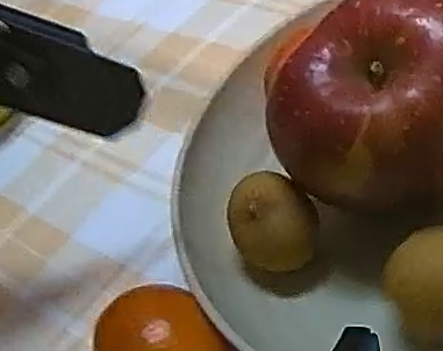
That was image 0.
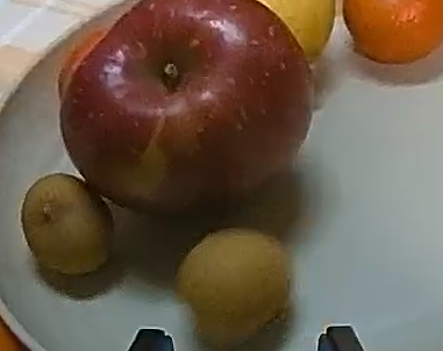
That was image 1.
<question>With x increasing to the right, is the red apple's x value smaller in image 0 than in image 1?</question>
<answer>No</answer>
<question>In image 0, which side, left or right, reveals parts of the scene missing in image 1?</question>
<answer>Left</answer>
